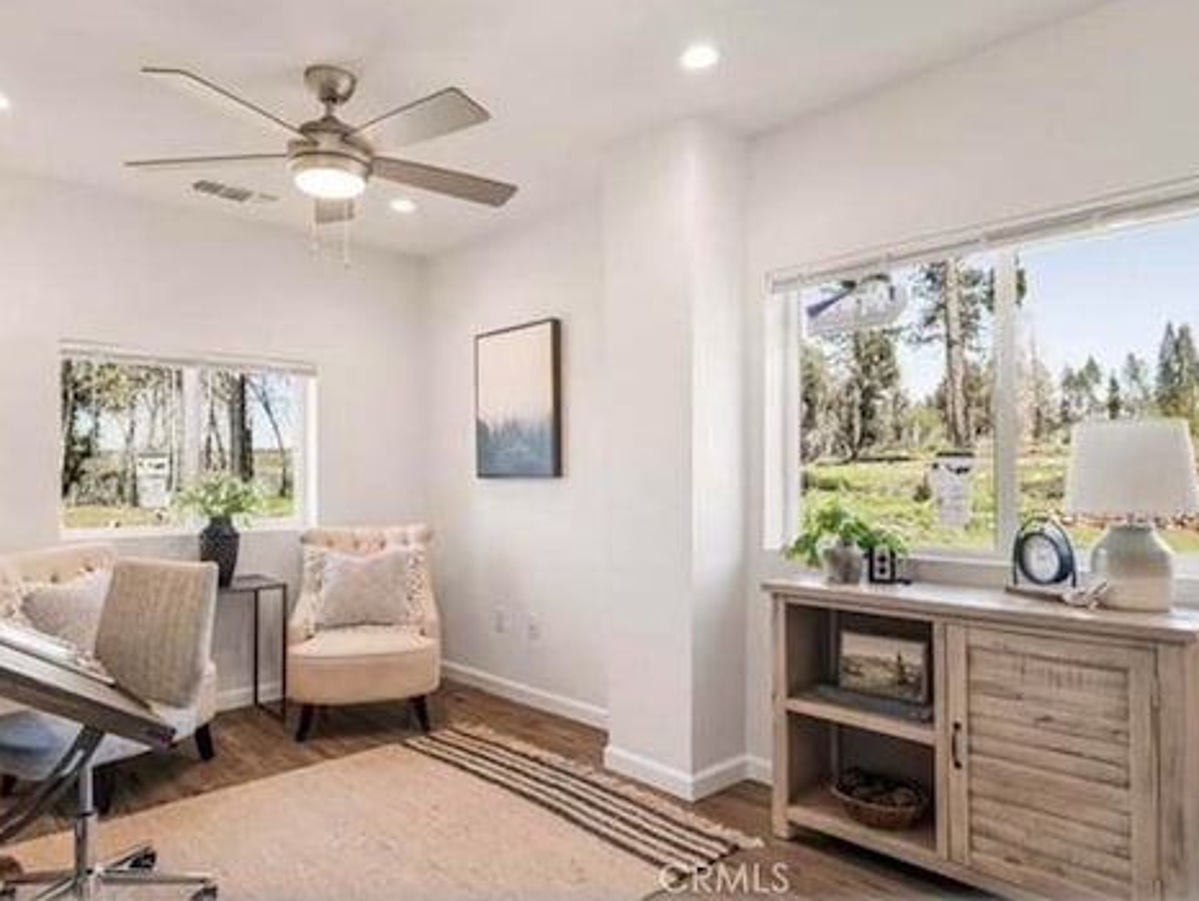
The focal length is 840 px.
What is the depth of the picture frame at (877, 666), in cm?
283.6
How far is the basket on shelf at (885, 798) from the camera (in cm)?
275.6
